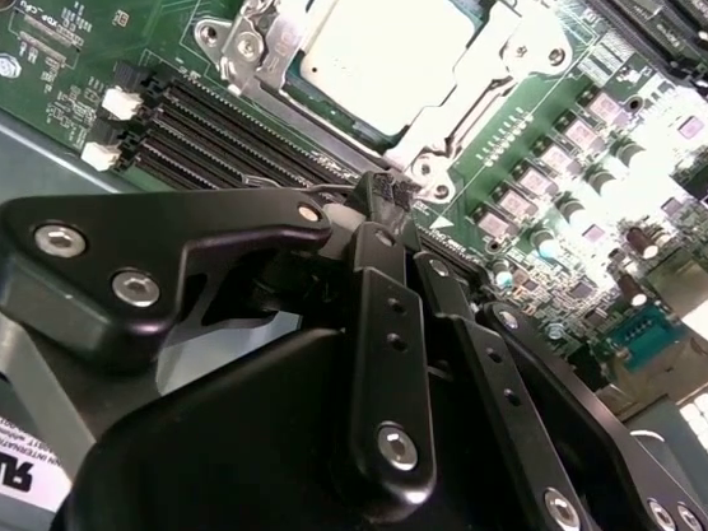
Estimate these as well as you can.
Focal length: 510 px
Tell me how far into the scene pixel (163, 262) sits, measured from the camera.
8.0cm.
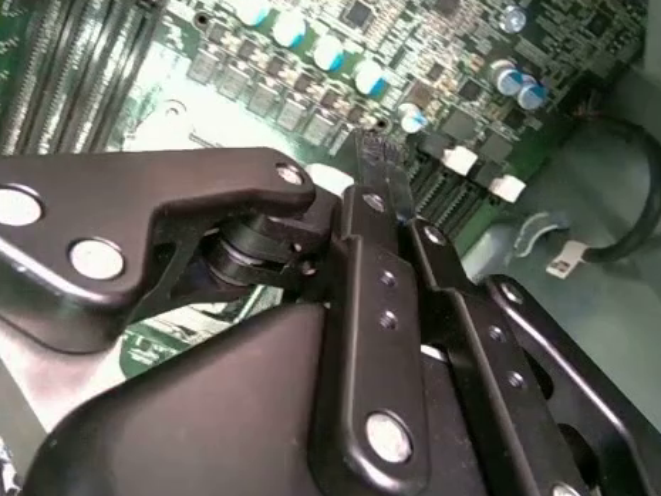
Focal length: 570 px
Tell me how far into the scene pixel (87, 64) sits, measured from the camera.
17.6cm.
